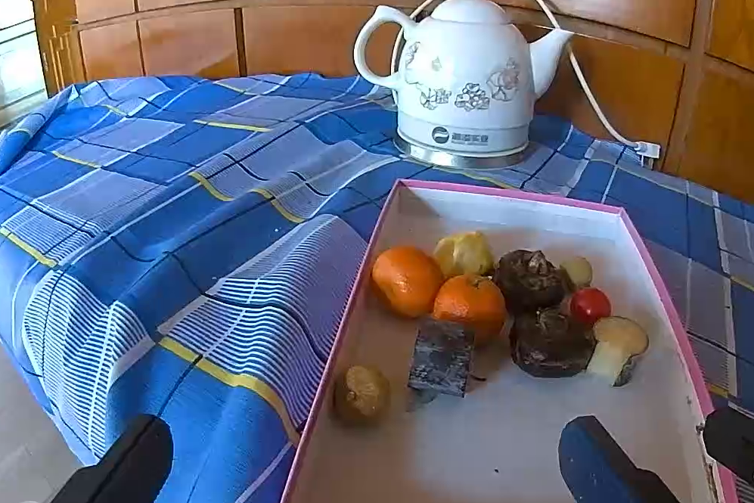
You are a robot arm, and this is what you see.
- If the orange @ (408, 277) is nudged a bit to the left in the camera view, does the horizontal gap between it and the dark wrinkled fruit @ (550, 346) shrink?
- No
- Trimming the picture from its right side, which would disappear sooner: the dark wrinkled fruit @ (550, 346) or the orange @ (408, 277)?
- The dark wrinkled fruit
